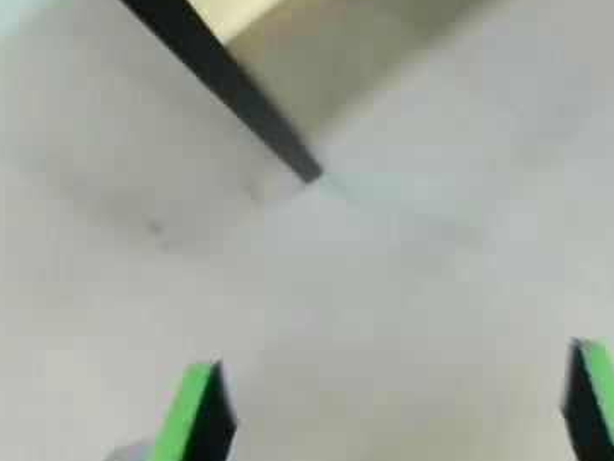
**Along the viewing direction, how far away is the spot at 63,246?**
Approx. 34.7 cm

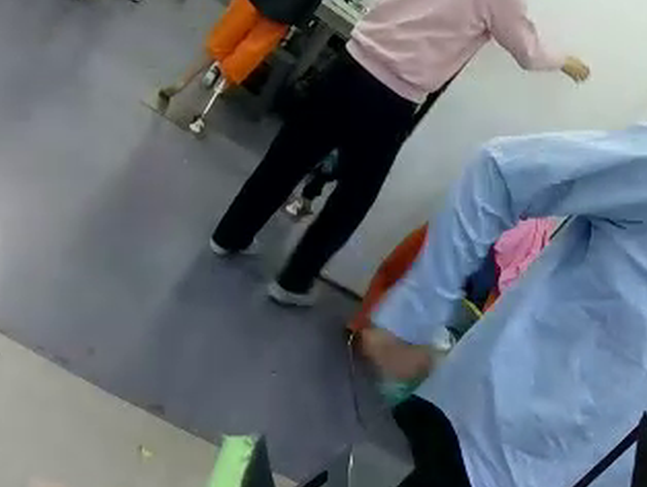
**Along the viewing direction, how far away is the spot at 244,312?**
Approx. 275.0 cm

